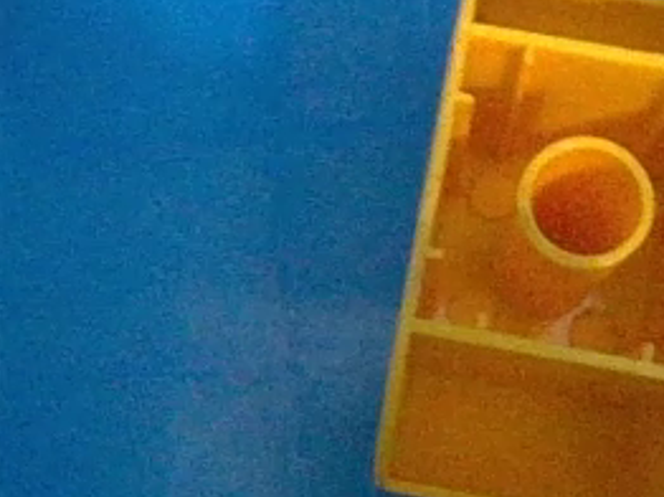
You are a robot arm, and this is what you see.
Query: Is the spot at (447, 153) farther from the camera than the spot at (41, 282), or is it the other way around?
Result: spot at (41, 282)
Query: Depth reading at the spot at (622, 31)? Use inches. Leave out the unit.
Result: 4.5
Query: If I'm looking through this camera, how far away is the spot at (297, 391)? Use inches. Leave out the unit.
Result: 5.3
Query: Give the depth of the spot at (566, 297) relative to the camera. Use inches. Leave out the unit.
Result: 4.3
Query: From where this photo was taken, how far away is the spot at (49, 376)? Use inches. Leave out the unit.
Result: 5.5
